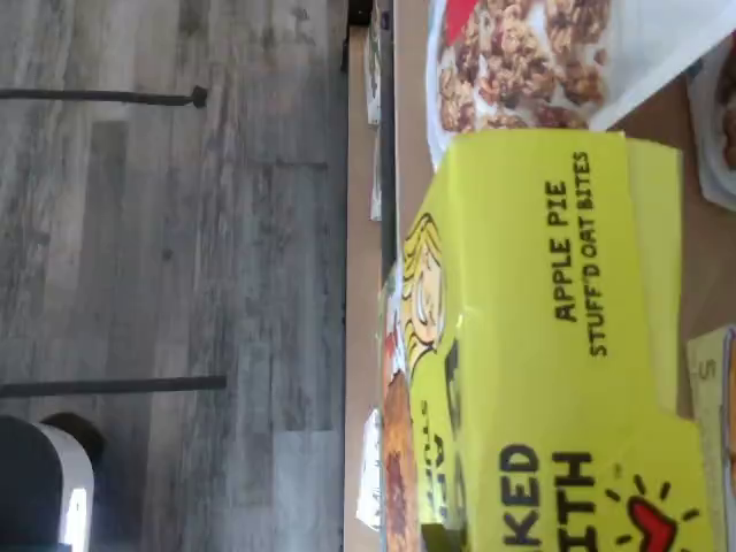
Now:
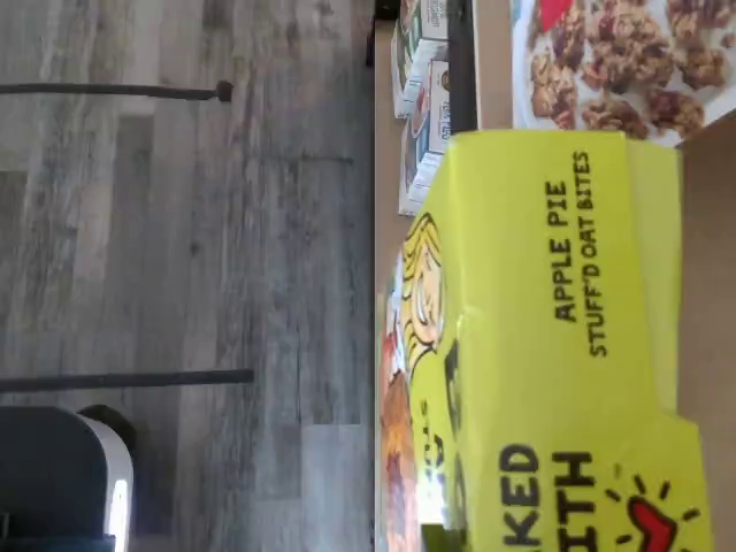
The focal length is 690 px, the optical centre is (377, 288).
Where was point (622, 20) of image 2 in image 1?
[509, 34]
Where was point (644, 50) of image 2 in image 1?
[529, 64]
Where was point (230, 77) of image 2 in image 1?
[205, 83]
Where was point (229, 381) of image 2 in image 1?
[200, 387]
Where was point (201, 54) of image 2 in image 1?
[177, 60]
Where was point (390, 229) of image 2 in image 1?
[362, 235]
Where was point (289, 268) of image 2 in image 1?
[262, 274]
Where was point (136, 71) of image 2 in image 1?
[111, 78]
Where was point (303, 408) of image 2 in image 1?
[274, 415]
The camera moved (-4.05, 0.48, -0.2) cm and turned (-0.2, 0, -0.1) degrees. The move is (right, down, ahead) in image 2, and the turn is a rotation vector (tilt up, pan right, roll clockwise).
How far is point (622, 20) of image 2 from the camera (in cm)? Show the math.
Match in image 1: (509, 34)
Lens distortion: small
Corrected for the turn = (509, 34) rotated by (0.2, 0, 0.1) degrees = (510, 31)
Parallax in x = 510 - 622 = -112 px
Pixels from centre = 510 - 377 = 133 px
Depth = (focal length * move right - pixels from centre * move ahead) / parallax = (690 * (-4.05) - 133 * (-0.2)) / (-112) = (-2794.5 - (-26.6)) / (-112) = -2767.9 / (-112) = 24.7 cm
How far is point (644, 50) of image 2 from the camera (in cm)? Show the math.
Match in image 1: (529, 64)
Lens distortion: small
Corrected for the turn = (529, 64) rotated by (0.2, 0, 0.1) degrees = (530, 62)
Parallax in x = 530 - 644 = -114 px
Pixels from centre = 530 - 377 = 153 px
Depth = (focal length * move right - pixels from centre * move ahead) / parallax = (690 * (-4.05) - 153 * (-0.2)) / (-114) = (-2794.5 - (-30.6)) / (-114) = -2763.9 / (-114) = 24.2 cm
